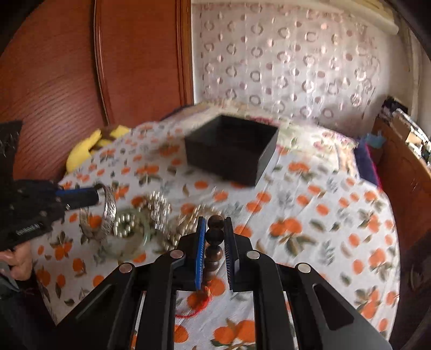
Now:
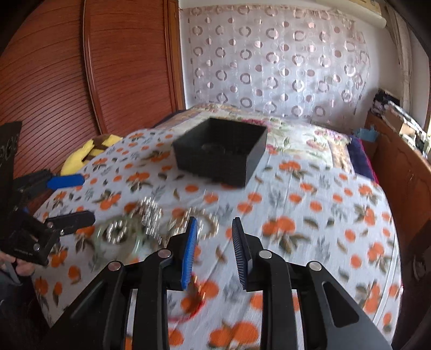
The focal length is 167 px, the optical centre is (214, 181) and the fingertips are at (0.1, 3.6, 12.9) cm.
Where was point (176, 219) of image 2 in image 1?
[185, 215]
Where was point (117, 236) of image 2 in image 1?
[124, 229]
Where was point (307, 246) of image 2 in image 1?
[312, 249]
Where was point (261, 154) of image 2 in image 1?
[271, 154]
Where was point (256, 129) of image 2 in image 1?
[268, 129]
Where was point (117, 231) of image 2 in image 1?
[124, 225]
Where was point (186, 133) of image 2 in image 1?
[196, 128]
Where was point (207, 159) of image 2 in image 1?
[218, 156]
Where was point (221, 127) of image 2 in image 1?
[232, 125]
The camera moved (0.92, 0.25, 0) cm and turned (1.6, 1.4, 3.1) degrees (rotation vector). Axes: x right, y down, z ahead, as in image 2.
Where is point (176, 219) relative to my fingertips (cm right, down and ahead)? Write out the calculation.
Match in image 1: (185, 215)
Lens distortion: small
Corrected for the turn = (185, 215) rotated by (-1.6, -1.4, -3.1) degrees = (183, 222)
Parallax in x = 183 - 176 = 7 px, too small to triangulate
Depth by eye: about 21.2 cm
Right of the camera: about -5.1 cm
Down from the camera: about 5.0 cm
From the fingertips = (right, down, depth) - fingertips = (-5.1, 5.0, 21.2) - (0.1, 3.6, 12.9) = (-5.2, 1.4, 8.3) cm
Would the fingertips close on that exact spot? no
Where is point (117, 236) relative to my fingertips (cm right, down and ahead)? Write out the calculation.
Match in image 1: (124, 229)
Lens distortion: too large to triangulate
Depth by eye: about 18.3 cm
Right of the camera: about -12.8 cm
Down from the camera: about 7.2 cm
From the fingertips = (right, down, depth) - fingertips = (-12.8, 7.2, 18.3) - (0.1, 3.6, 12.9) = (-12.9, 3.6, 5.4) cm
Would the fingertips close on that exact spot? no
